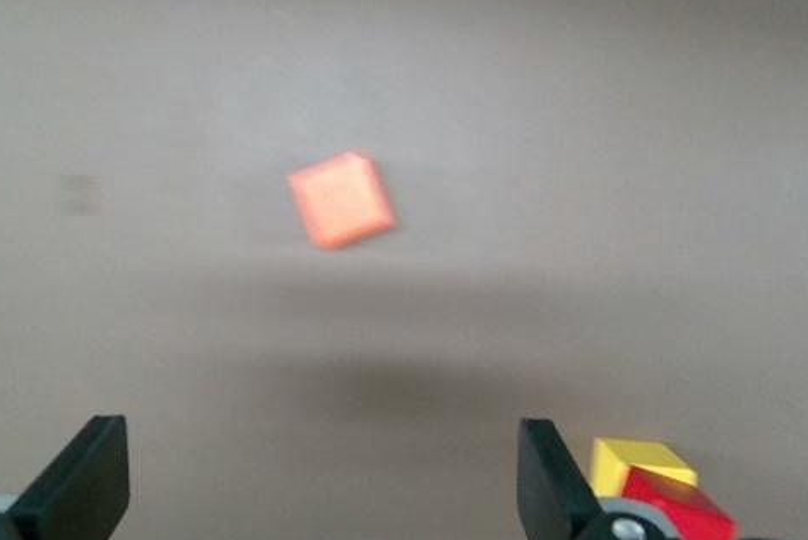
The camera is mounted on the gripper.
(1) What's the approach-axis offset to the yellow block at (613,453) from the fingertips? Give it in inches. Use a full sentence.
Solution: The axial distance from the jaws to the yellow block at (613,453) is 11in.
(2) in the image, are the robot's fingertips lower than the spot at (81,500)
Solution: No.
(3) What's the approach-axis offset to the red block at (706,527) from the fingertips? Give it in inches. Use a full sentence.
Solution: The axial distance from the jaws to the red block at (706,527) is 8in.
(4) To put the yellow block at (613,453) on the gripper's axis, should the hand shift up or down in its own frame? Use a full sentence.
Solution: In the gripper's own frame, the vertical direction toward the yellow block at (613,453) is down.
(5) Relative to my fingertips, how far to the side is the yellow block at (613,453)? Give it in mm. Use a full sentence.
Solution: Seen from the wrist camera, the yellow block at (613,453) is offset from the fingertips by 178mm to the right.
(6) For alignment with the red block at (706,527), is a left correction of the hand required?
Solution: No
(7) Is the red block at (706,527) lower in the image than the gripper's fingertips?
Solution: Yes.
